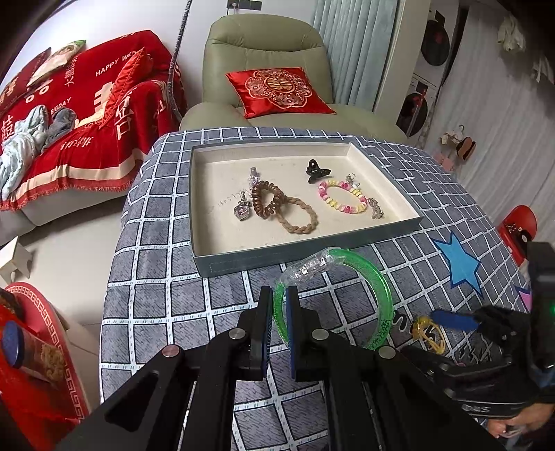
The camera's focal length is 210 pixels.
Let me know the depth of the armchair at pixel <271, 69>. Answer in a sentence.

The distance from the camera to the armchair at pixel <271, 69> comes out to 33.3 inches.

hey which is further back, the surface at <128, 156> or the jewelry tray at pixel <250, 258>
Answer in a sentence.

Comparing how far the surface at <128, 156> and the jewelry tray at pixel <250, 258> are from the camera, the farther is the surface at <128, 156>.

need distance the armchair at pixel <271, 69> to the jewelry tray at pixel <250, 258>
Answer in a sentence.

The distance separating the armchair at pixel <271, 69> and the jewelry tray at pixel <250, 258> is roughly 42.9 inches.

